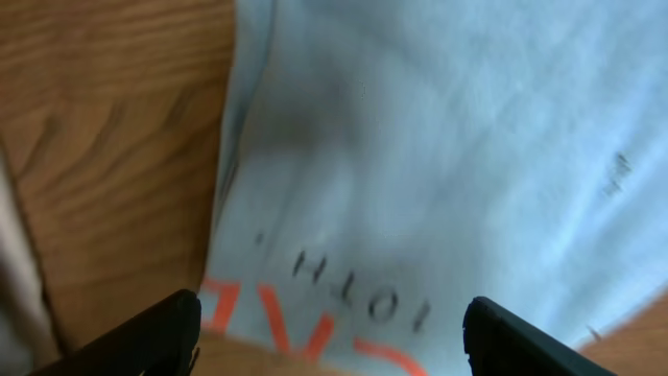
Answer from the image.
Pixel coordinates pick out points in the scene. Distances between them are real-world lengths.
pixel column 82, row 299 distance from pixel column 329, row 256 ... 130 mm.
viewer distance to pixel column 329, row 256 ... 158 mm.
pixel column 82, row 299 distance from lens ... 172 mm.
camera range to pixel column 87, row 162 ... 152 mm.
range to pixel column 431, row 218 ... 154 mm.
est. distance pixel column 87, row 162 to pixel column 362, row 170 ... 124 mm.
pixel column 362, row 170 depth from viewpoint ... 147 mm.
